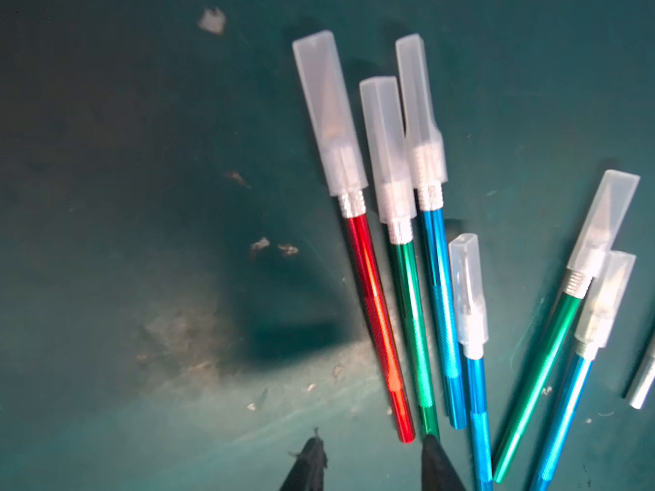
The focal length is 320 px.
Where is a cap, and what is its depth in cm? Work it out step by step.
Position in the image: (315, 48)
Endpoints: (310, 118), (350, 108)
Span in pixels = √((350 - 310)² + (118 - 108)²) = 41 px
Real span ≈ 1.2 cm
Depth = focal length · real span / span in pixels = 320 · 1.2 / 41 = 9.4 cm
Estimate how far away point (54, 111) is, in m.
0.084
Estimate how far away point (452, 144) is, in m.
0.113
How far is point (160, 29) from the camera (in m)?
0.085
